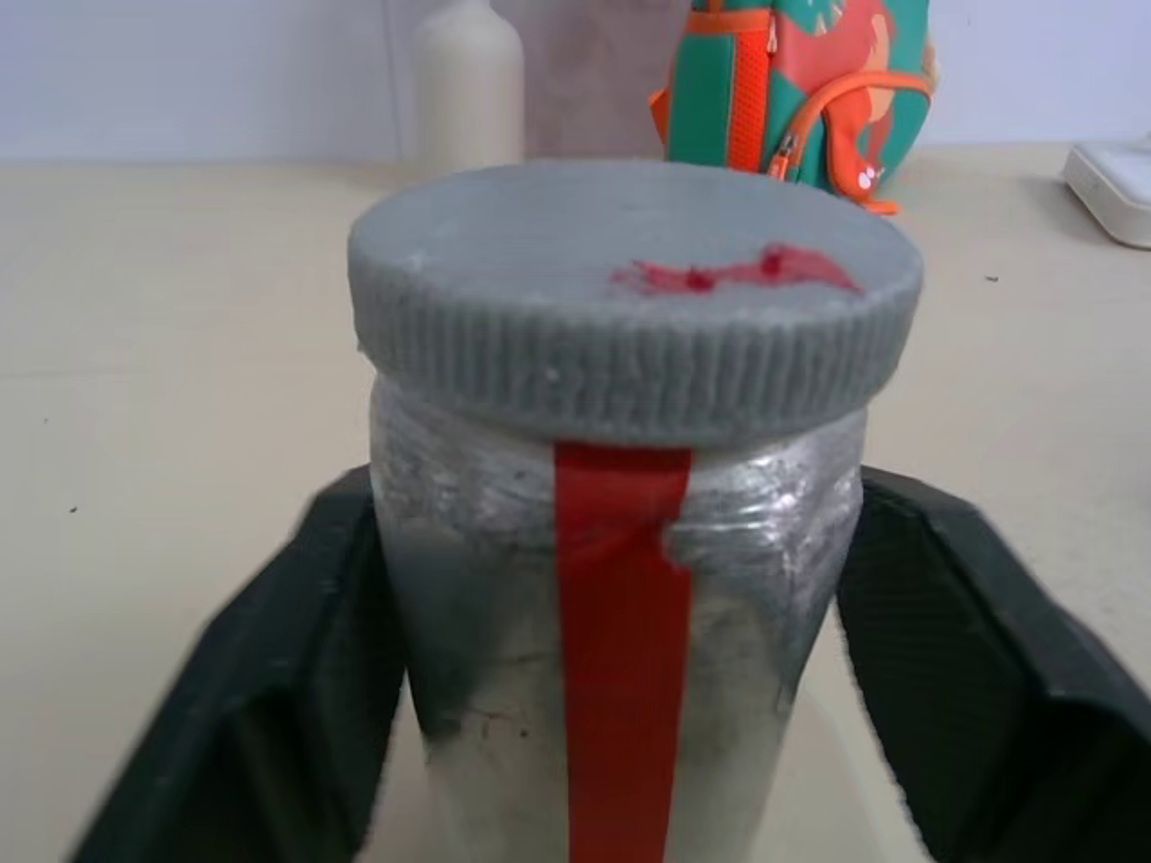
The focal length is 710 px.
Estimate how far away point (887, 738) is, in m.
0.074
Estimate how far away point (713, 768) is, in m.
0.072
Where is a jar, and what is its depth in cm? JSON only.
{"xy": [585, 558], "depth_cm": 5.8}
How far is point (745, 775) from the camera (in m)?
0.075
